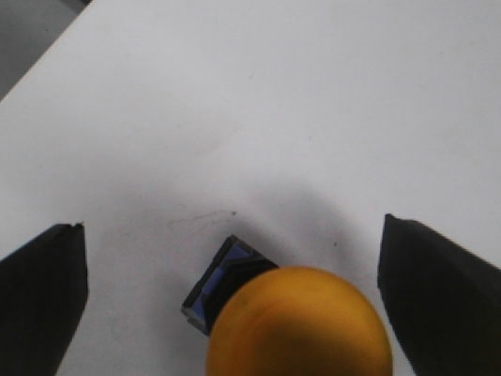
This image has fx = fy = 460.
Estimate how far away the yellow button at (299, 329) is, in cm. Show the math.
Actual span ≈ 3.7 cm
Edges: (212, 329), (385, 329)
Apparent span = 385 - 212 = 173 px
Distance = focal length · actual span / apparent span = 460 · 3.7 / 173 = 9.8 cm
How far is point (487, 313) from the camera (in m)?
0.076
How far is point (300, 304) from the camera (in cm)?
9.6
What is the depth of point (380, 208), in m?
0.181
